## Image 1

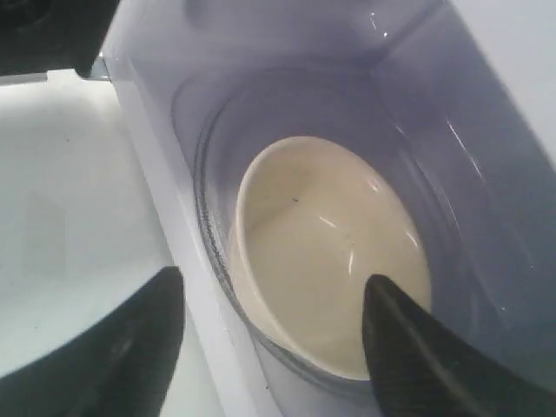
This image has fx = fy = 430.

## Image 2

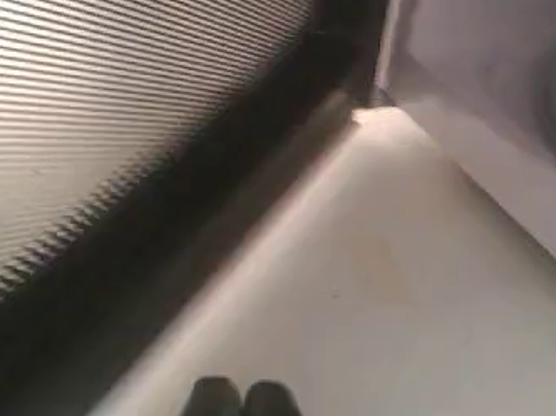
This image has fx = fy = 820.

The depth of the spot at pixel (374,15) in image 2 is 0.42 m.
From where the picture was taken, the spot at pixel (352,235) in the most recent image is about 0.39 m away.
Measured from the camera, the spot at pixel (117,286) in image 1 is 0.28 m away.
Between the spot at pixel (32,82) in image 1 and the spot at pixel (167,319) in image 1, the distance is 0.27 m.
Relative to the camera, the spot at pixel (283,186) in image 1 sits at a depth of 0.27 m.
